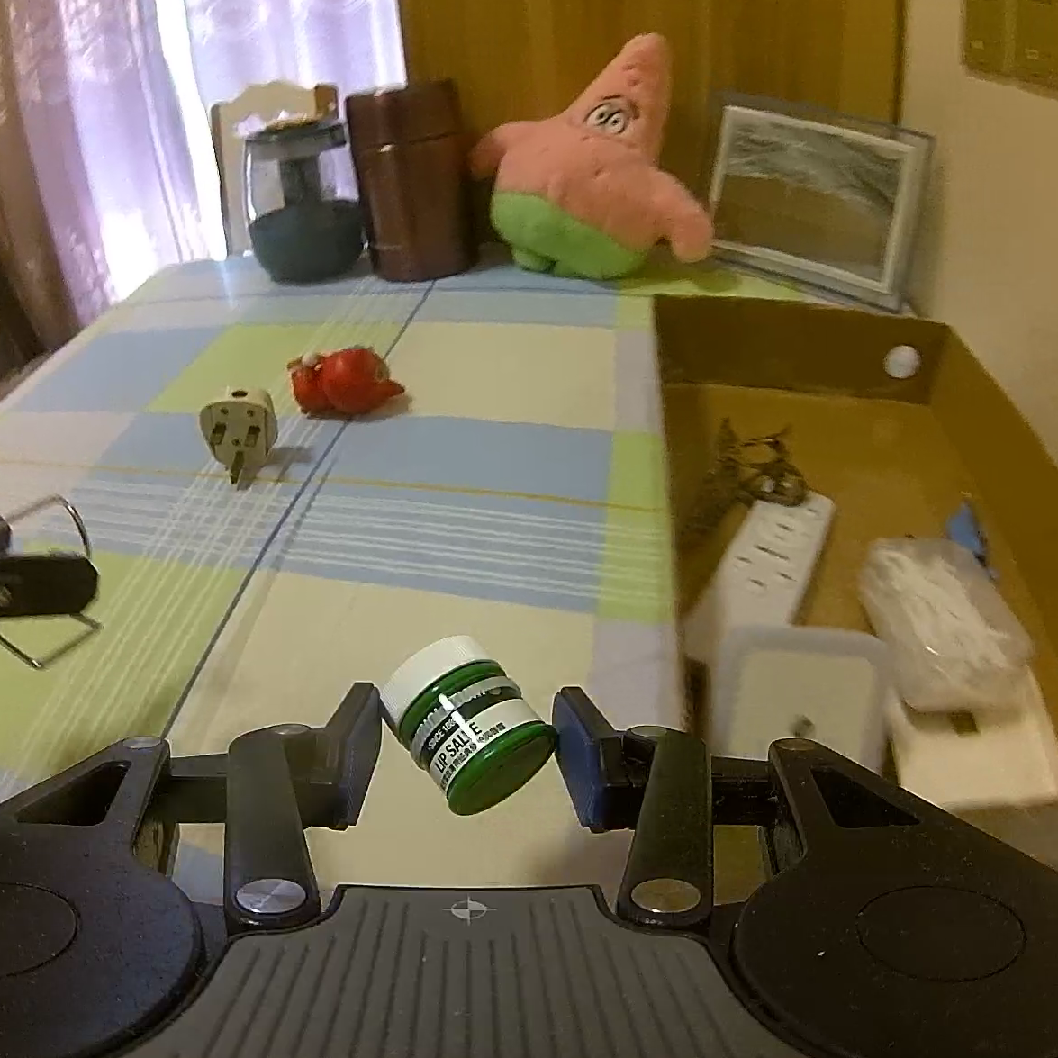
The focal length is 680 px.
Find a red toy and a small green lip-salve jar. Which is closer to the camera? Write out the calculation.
Red toy: at (342, 381), depth ≈ 41.3 cm
Small green lip-salve jar: at (469, 741), depth ≈ 12.3 cm
Compare the depths: 12.3 < 41.3
Closer to the camera: small green lip-salve jar
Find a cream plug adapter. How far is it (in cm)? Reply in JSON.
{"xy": [239, 430], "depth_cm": 39.1}
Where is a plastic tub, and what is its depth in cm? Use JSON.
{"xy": [938, 619], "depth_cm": 22.1}
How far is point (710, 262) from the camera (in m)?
0.59
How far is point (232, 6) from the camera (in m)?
1.15
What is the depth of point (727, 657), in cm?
19.7
